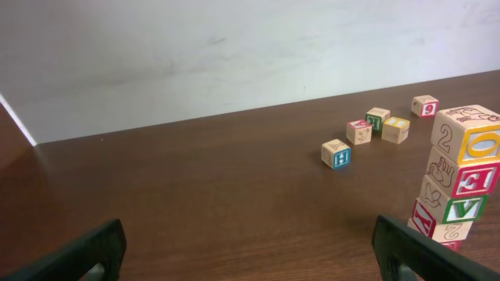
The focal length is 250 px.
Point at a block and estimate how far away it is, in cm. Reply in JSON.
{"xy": [466, 129], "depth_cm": 16.6}
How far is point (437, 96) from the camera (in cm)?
53.6
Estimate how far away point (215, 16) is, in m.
0.523
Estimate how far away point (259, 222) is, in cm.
31.8
